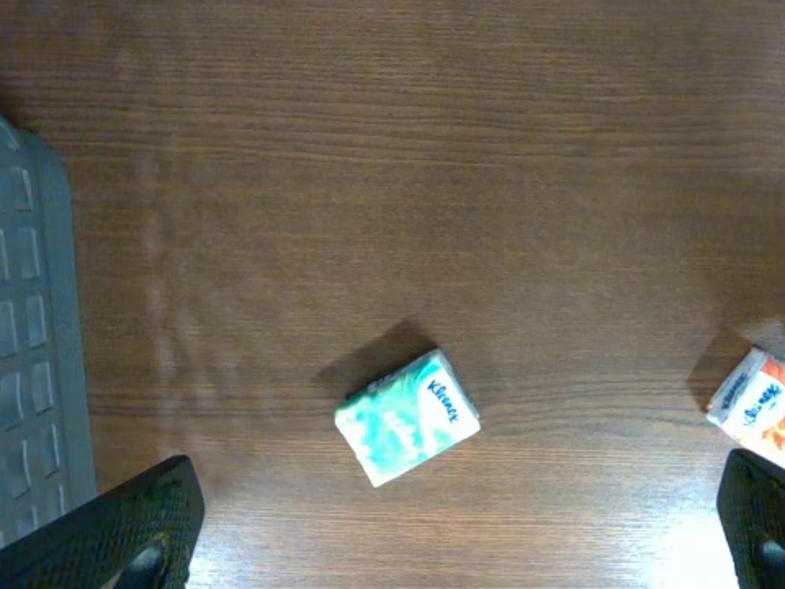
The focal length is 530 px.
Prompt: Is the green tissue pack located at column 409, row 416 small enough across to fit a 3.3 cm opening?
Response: no

